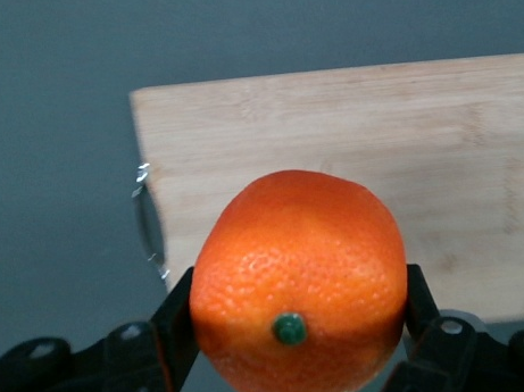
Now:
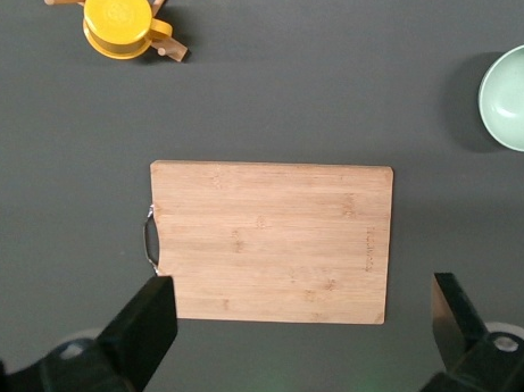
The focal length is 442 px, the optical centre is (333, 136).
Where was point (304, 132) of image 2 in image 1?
[384, 8]
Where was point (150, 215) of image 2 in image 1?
[142, 182]
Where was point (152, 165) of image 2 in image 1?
[136, 94]
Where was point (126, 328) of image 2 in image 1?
on the gripper
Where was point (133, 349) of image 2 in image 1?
on the gripper
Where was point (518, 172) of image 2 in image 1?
out of view
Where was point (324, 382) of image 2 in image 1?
out of view
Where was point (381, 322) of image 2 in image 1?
out of view
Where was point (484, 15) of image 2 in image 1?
out of view
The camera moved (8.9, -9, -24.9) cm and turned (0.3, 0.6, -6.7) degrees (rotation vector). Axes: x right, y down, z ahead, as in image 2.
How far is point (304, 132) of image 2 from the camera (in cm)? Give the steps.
Same point in image 1: (384, 8)
Lens distortion: small
Without the rotation = (384, 8) rotated by (-0.3, -0.6, 6.7) degrees = (394, 17)
Shift in y = 17 - 132 = -115 px
Pixels from centre = 17 - 136 = -119 px
Depth = (focal length * move down - pixels from centre * move ahead) / shift = (442 * (-9) - (-119) * (-24.9)) / (-115) = (-3978 - 2963.1) / (-115) = -6941.1 / (-115) = 60.4 cm
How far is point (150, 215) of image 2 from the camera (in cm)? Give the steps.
Same point in image 1: (142, 182)
Lens distortion: small
Without the rotation = (142, 182) rotated by (-0.3, -0.6, 6.7) degrees = (132, 162)
Shift in y = 162 - 215 = -53 px
Pixels from centre = 162 - 136 = 26 px
Depth = (focal length * move down - pixels from centre * move ahead) / shift = (442 * (-9) - 26 * (-24.9)) / (-53) = (-3978 - (-647.4)) / (-53) = -3330.6 / (-53) = 62.8 cm
